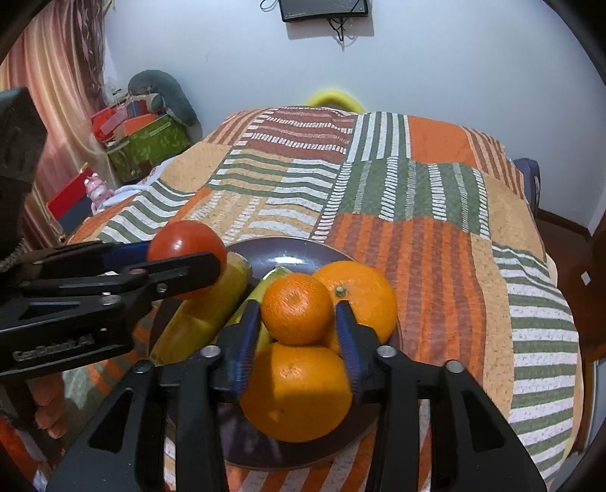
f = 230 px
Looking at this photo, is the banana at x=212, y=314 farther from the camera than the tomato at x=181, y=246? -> Yes.
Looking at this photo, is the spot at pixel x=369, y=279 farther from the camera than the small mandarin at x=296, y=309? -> Yes.
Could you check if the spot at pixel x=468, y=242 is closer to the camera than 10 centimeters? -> No.
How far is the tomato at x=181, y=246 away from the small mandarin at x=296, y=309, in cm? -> Approx. 7.0 centimeters.
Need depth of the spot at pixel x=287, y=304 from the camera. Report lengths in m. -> Approx. 0.105 meters.
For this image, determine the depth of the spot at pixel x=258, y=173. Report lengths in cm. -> Approx. 33.9 centimeters.
